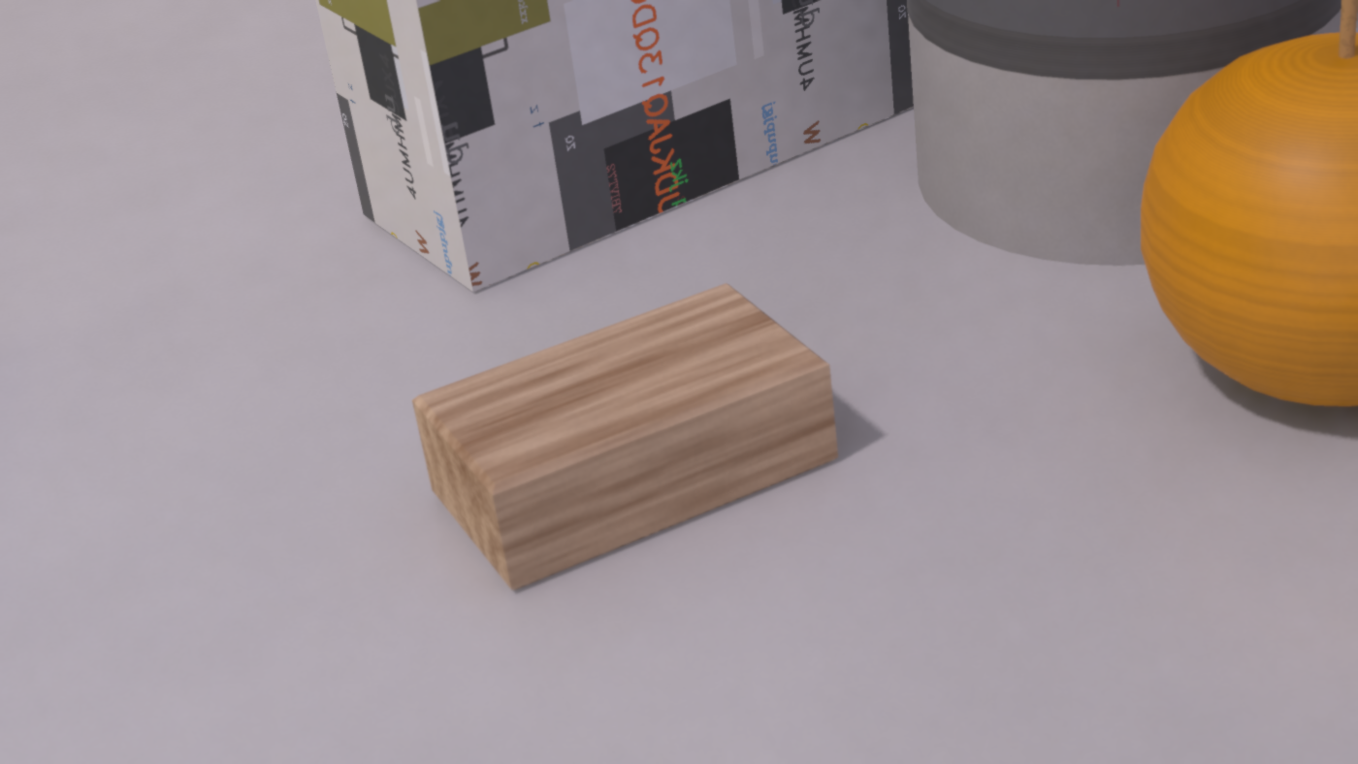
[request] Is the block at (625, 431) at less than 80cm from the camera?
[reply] Yes
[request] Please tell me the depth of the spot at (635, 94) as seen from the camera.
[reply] From the look of it, the spot at (635, 94) is 42.8cm from the camera.
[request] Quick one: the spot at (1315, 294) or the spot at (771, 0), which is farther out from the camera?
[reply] When the spot at (771, 0) and the spot at (1315, 294) are compared by camera distance, the farther is the spot at (771, 0).
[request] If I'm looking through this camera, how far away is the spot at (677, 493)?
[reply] From the look of it, the spot at (677, 493) is 34.3cm from the camera.
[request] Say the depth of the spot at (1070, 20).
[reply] The spot at (1070, 20) has a depth from the camera of 37.9cm.
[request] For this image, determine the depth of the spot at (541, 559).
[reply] Measured from the camera, the spot at (541, 559) is 33.5cm away.
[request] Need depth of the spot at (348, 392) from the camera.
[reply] The camera is separated from the spot at (348, 392) by 39.7cm.
